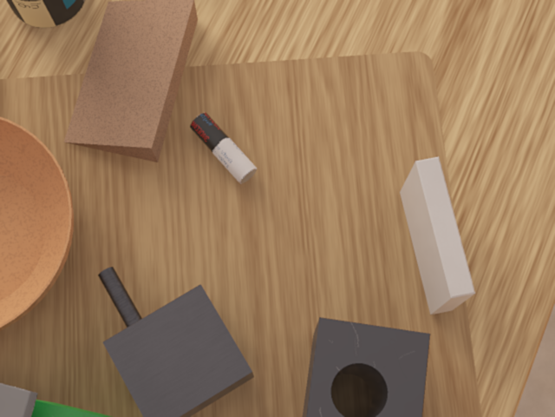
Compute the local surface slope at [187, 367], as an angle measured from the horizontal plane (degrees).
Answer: ~0 deg.
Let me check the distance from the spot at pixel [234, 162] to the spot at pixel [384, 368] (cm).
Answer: ~16.4 centimeters.
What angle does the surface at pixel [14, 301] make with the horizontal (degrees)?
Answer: ~38 deg.
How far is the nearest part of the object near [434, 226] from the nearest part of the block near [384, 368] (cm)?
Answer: ~2.4 centimeters.
